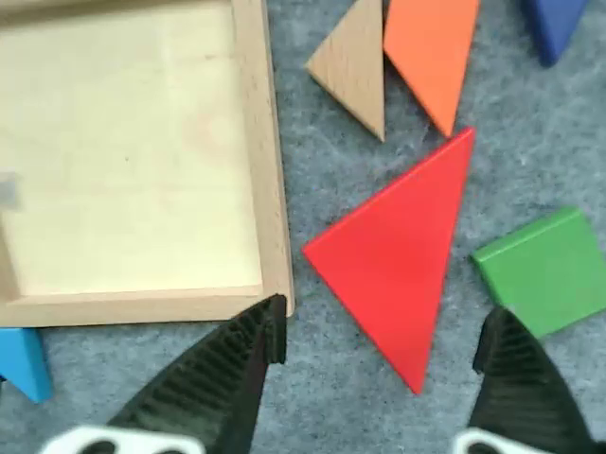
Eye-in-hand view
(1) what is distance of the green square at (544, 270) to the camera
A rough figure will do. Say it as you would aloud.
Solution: Fourteen centimetres
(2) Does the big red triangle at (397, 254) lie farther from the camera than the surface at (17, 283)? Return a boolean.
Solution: False
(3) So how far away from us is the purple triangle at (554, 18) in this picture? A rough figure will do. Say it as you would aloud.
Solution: Twelve centimetres
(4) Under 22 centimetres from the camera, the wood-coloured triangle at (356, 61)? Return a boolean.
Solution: True
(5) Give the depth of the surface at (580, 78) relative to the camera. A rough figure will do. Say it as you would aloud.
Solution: Thirteen centimetres
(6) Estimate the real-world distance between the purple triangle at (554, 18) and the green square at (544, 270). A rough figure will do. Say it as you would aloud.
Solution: Eight centimetres
